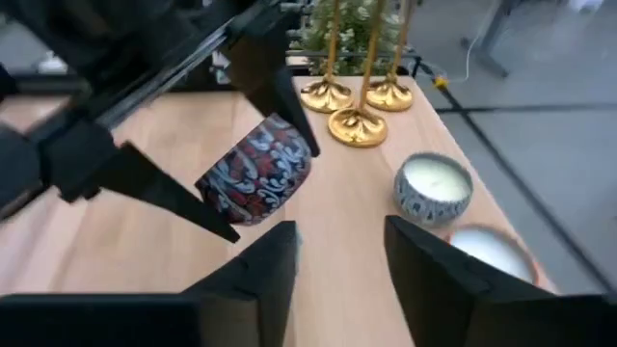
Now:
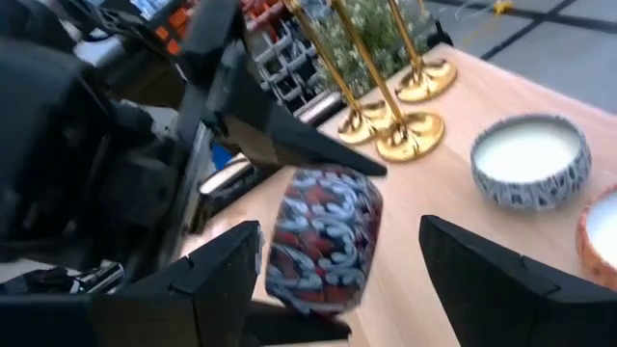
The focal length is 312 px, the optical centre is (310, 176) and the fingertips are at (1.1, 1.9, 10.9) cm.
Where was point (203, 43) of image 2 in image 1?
out of view
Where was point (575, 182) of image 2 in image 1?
[454, 214]
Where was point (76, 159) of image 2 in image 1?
out of view
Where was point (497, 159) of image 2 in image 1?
[418, 175]
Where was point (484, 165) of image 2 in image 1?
[409, 174]
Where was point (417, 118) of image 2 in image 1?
[371, 118]
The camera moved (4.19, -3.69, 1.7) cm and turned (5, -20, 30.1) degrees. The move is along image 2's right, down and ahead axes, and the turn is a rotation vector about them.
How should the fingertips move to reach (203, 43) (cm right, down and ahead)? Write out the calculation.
In image 1: out of view, so can't triangulate
Depth ≈ 12.2 cm
Right of the camera = (x - centre x) × depth / focal length = (203 - 310) × 12.2 / 312 = -4.2 cm
Down from the camera = (y - centre y) × depth / focal length = (43 - 176) × 12.2 / 312 = -5.2 cm
Offset = (right, down, depth) - fingertips = (-4.2, -5.2, 12.2) - (1.1, 1.9, 10.9) = (-5.3, -7.1, 1.3) cm
Between the fingers? no
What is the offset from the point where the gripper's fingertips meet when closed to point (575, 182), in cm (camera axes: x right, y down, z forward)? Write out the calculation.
In image 1: (454, 214)
Lens distortion: small
With the camera's turn undone = (454, 214) rotated by (-5, 20, -30.1) degrees = (623, 122)
Disparity in y = 122 - 182 = -60 px
Pixels from centre = 122 - 176 = -54 px
Depth = (focal length × move down - pixels from centre × move ahead) / disparity = (312 × (-3.69) - (-54) × 1.7) / (-60) = (-1151.28 - (-91.8)) / (-60) = -1059.48 / (-60) = 17.7 cm
Right of the camera ≈ 15.2 cm
Down from the camera ≈ 0.4 cm
Offset = (right, down, depth) - fingertips = (15.2, 0.4, 17.7) - (1.1, 1.9, 10.9) = (14.1, -1.5, 6.8) cm
Between the fingers? no
